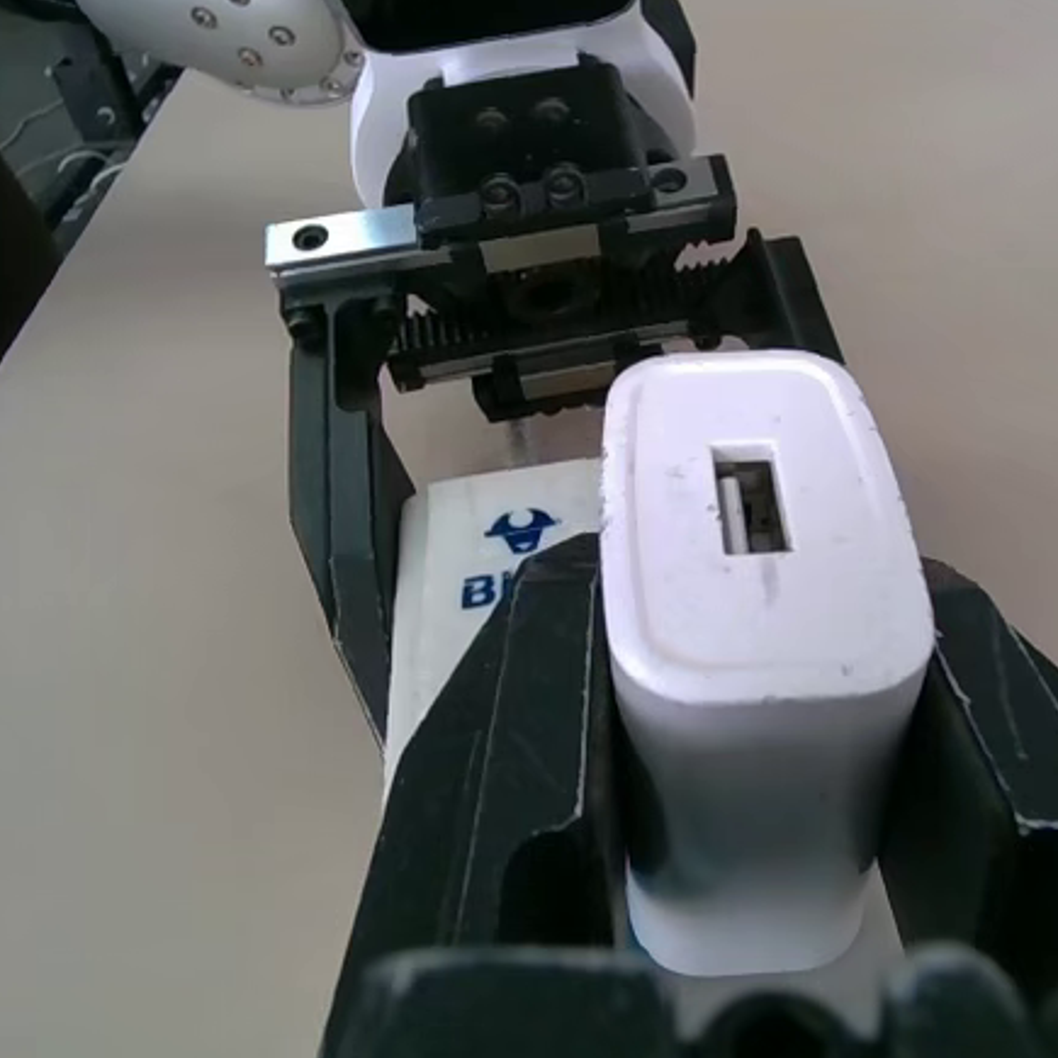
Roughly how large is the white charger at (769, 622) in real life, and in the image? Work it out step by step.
Real size ≈ 5.8 cm
Edges: (747, 350), (799, 968)
Size in pixels = sqrt((799 - 747)^2 + (968 - 350)^2) = 620 px
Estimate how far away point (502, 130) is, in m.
0.150
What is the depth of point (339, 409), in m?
0.142
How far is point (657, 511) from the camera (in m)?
0.076
